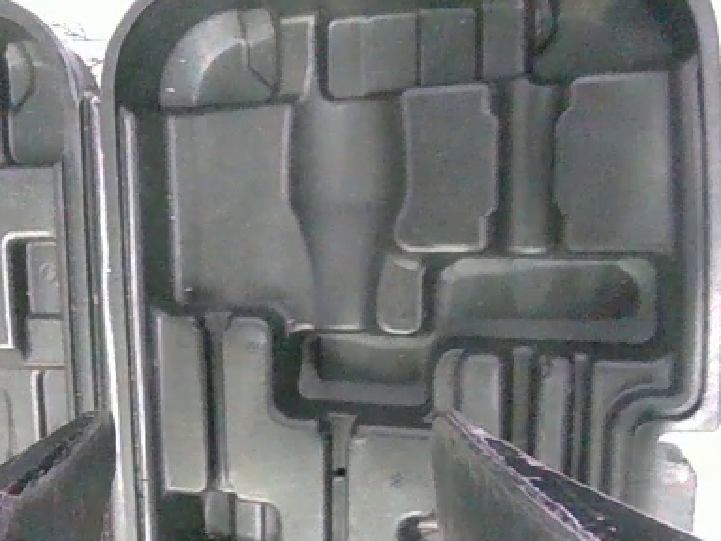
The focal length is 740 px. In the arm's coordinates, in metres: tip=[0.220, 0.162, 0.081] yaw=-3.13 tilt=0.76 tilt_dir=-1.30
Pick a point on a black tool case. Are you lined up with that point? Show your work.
Black tool case: at (376, 183)
Going straight down, the gripper lands at: (320, 377)
Gap right in the picture ~ 0.016 m
Gap up in the picture ~ 0.052 m
Picture right, in the arm's axes = (cos(yaw), sin(yaw)) = (cos(-3.13), sin(-3.13)) = (-1.000, -0.012)
Picture up, in the arm's axes = (-sin(yaw), cos(yaw)) = (0.012, -1.000)
Move = gap right * picture right + gap up * picture up = 0.016 * (-1.000, -0.012) + 0.052 * (0.012, -1.000) = (-0.015, -0.052) m
Target = tip + move = (0.220, 0.162) + (-0.015, -0.052) = (0.205, 0.110) m
Length of the move = sqrt((-0.015)**2 + (-0.052)**2) = 0.054 m
Lined up (within 0.02 m)? 0.054 >= 0.02, so no
